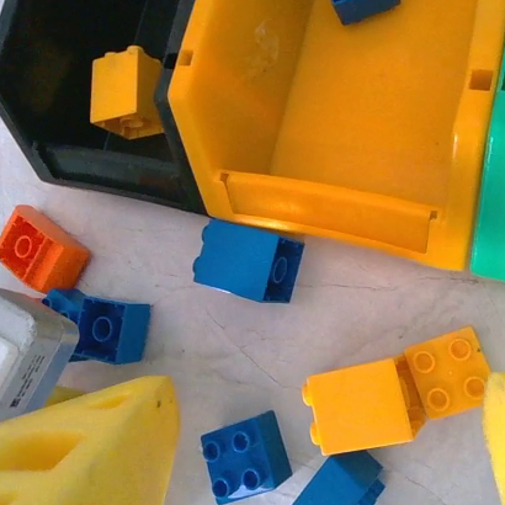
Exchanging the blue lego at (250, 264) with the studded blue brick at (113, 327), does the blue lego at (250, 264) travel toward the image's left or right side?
left
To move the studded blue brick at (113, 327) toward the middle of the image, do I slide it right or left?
right
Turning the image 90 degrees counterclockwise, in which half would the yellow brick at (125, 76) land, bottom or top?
bottom
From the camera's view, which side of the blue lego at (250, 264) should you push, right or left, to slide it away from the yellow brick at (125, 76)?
left
